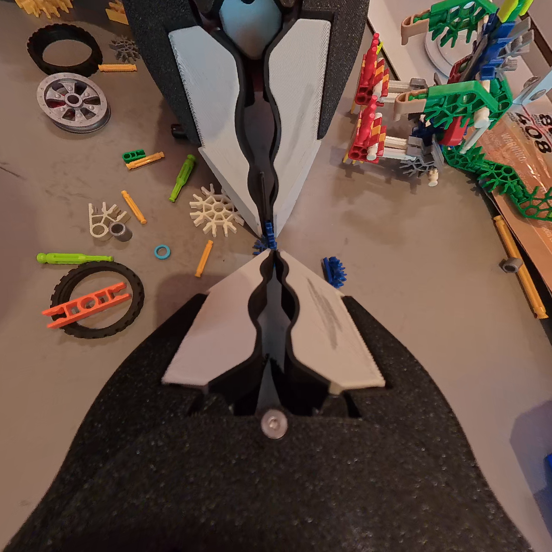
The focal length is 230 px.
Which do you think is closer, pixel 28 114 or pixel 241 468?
pixel 241 468

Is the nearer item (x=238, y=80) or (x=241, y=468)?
(x=241, y=468)

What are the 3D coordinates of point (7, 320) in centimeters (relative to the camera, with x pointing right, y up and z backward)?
(-14.7, -2.4, -12.6)

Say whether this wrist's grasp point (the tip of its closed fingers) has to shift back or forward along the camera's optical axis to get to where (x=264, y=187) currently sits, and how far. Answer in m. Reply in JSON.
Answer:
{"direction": "forward", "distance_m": 0.019}

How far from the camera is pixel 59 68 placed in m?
0.161

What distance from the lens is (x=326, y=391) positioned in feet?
0.218

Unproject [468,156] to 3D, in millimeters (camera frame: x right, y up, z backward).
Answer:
(159, 99, -191)

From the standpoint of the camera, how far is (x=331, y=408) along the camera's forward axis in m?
0.058

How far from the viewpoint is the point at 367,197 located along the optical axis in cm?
18.5

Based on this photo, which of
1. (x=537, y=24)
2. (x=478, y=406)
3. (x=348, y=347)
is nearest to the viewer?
(x=348, y=347)

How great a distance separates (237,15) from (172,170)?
0.093 m

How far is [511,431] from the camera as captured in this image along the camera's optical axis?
155 millimetres

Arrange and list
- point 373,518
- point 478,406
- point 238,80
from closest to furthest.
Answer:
point 373,518
point 238,80
point 478,406

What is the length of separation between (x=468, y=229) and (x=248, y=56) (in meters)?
0.202

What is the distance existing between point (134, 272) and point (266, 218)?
0.091m

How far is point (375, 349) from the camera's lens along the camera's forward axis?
2.90 inches

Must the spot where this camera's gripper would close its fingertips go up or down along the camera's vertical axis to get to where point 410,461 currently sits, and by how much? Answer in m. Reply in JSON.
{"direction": "down", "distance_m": 0.052}

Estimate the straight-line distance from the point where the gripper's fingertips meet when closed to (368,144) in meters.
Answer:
0.098

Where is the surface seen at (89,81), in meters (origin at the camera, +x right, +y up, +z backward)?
(-0.128, 0.133, -0.159)

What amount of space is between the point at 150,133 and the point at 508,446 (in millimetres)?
327

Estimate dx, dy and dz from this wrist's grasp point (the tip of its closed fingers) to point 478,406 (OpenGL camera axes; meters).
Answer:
(0.136, -0.103, -0.004)

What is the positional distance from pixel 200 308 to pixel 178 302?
0.206 feet

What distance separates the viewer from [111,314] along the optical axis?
135mm

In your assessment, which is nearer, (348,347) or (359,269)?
(348,347)

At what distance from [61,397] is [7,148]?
16.0cm

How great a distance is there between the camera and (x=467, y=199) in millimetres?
200

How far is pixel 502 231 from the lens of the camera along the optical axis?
0.192m
